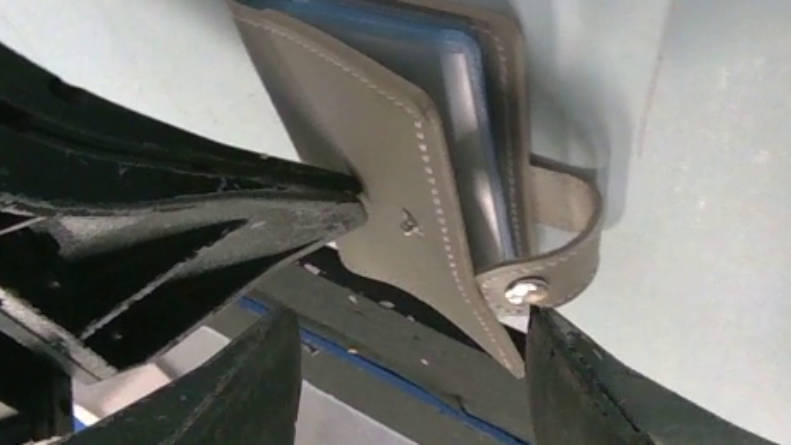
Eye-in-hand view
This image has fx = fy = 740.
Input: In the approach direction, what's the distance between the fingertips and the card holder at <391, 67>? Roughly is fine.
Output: Roughly 5 cm.
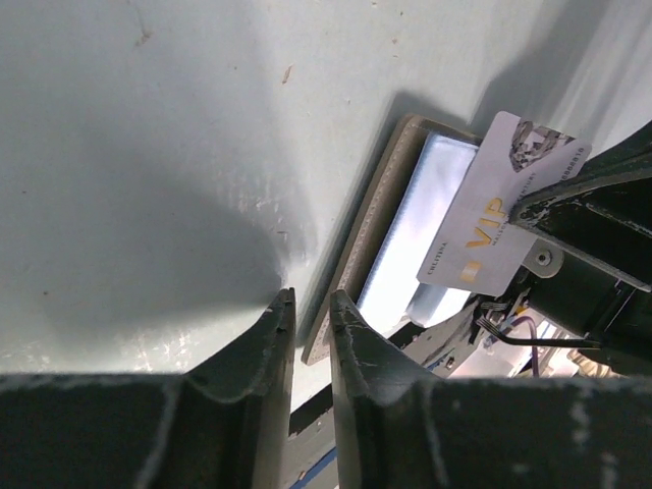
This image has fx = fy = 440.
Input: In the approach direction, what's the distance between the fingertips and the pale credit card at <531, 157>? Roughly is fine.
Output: Roughly 7 cm.
